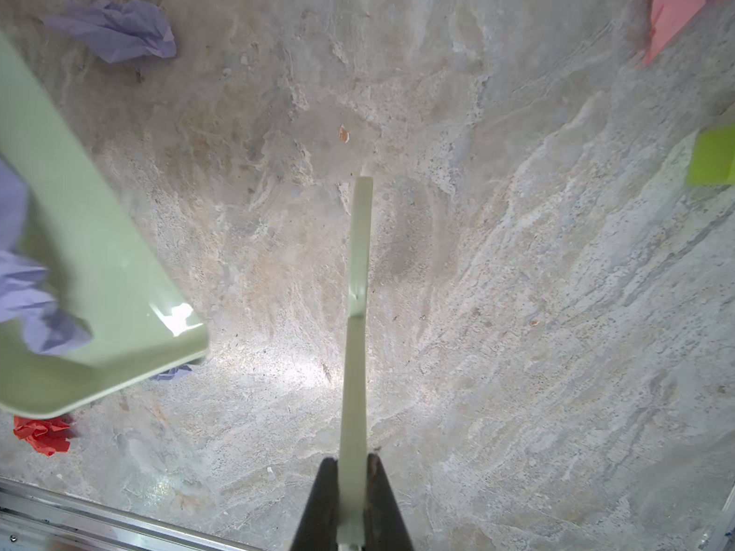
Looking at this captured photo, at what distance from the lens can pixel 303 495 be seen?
0.30 meters

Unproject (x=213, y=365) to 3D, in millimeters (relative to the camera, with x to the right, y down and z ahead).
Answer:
(-151, 83, 291)

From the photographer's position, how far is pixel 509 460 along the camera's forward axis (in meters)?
0.28

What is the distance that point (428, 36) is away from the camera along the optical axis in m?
0.23

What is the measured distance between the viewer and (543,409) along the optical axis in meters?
0.27

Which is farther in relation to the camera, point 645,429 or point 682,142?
point 645,429

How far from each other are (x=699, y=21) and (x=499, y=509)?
0.36m

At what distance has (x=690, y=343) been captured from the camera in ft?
0.82

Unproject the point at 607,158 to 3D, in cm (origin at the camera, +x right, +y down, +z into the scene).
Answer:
(16.2, -7.3, 23.5)

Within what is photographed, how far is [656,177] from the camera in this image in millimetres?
234

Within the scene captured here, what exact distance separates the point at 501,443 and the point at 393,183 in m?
0.23

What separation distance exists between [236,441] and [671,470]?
0.38 meters

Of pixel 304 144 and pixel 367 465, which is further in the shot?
pixel 304 144

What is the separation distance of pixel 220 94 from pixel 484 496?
39.7 centimetres

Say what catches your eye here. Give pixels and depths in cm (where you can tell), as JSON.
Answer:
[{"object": "red scrap", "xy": [42, 435], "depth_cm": 30.5}, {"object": "thin pale green brush", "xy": [359, 286]}, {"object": "pale green dustpan", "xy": [79, 214]}, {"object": "lavender paper scrap", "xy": [3, 267]}]

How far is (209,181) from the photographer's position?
263 mm

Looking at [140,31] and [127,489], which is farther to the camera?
[127,489]

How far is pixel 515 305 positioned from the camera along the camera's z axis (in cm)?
25.6
